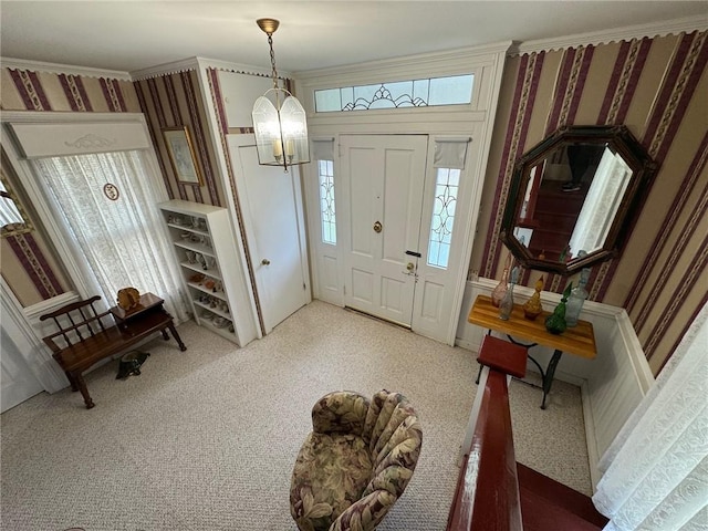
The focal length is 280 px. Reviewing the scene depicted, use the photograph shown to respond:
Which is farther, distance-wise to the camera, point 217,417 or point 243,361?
point 243,361

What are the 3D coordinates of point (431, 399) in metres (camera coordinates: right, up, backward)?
(0.65, -1.12, -2.37)

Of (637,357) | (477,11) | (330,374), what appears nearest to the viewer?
(477,11)

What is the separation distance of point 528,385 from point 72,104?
14.3 feet

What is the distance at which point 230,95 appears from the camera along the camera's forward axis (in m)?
2.25

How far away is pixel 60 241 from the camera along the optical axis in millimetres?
2309

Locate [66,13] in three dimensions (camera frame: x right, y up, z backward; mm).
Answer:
(-1247, 1094, -1232)

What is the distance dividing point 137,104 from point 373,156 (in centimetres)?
219

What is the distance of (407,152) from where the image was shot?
246 centimetres

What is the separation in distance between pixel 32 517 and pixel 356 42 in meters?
3.47

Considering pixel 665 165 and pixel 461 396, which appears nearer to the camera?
pixel 665 165

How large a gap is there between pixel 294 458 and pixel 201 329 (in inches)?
77.4

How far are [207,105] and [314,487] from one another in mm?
2590

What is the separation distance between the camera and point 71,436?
2.13 meters

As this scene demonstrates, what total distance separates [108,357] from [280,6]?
333 centimetres

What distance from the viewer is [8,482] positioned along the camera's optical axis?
6.04 ft

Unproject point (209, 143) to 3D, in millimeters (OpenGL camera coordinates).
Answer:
(-1174, 994, -2307)

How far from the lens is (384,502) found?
1.05 metres

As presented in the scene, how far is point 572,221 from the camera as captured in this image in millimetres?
2059

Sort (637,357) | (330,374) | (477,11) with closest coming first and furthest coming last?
(477,11)
(637,357)
(330,374)

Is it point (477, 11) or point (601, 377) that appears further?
point (601, 377)

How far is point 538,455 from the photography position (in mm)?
1945

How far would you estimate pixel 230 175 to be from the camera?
240 centimetres
